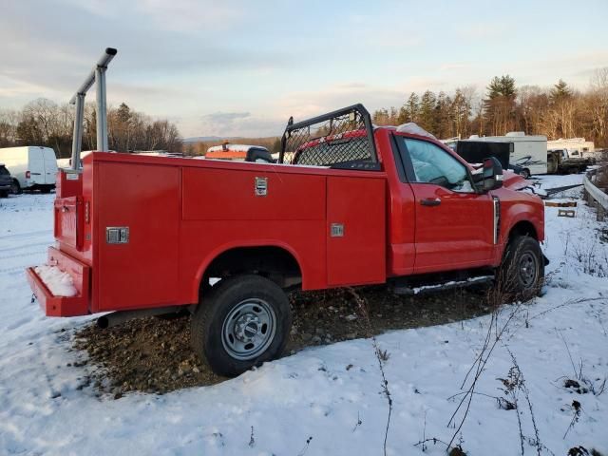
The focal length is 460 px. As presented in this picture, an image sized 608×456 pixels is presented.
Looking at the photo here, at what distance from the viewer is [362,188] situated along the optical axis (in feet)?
13.6

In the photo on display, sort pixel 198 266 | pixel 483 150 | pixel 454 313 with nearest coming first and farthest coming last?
pixel 198 266 → pixel 454 313 → pixel 483 150

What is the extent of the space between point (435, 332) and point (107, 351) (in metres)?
3.09

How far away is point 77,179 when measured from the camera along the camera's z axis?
397cm

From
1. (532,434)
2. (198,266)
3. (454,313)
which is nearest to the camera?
(532,434)

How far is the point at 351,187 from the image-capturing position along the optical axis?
405 cm

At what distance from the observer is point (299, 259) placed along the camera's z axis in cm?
377

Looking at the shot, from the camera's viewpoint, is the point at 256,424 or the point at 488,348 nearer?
the point at 256,424

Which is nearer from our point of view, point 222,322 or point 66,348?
point 222,322

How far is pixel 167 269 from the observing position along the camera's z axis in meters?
3.21

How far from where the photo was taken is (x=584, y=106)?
69625 millimetres

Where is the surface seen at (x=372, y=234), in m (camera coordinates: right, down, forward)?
(0.64, 0.06, 4.23)

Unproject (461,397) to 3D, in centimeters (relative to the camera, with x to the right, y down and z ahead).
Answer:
(109, 118, 319)

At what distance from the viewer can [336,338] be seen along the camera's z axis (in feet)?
14.7

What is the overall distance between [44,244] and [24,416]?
778 cm

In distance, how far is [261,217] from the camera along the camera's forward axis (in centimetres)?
353

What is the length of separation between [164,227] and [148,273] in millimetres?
331

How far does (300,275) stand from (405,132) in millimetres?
1951

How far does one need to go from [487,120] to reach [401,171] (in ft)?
263

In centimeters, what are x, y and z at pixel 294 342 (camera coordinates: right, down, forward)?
(-9, 108, 432)

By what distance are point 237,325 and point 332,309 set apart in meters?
1.93

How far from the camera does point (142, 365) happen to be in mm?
3838

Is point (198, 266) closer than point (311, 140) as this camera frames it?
Yes
